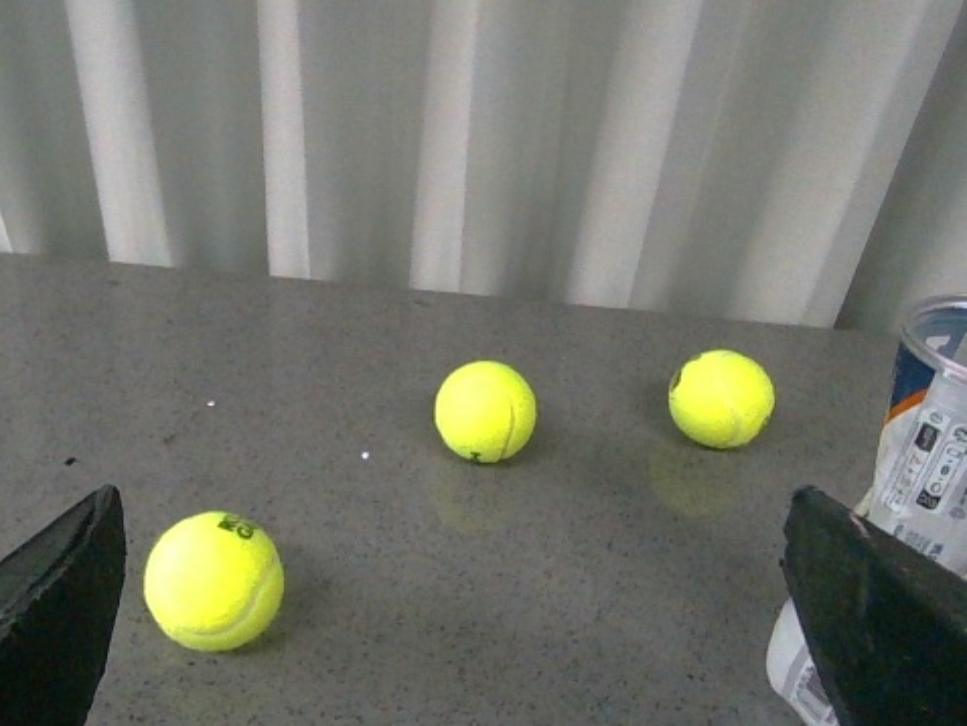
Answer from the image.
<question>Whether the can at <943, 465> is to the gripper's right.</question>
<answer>Yes</answer>
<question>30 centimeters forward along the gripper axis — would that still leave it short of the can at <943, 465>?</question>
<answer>No</answer>
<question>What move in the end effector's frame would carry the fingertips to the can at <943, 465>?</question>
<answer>Right 19.9 centimeters, then down 11.2 centimeters, then forward 15.5 centimeters</answer>
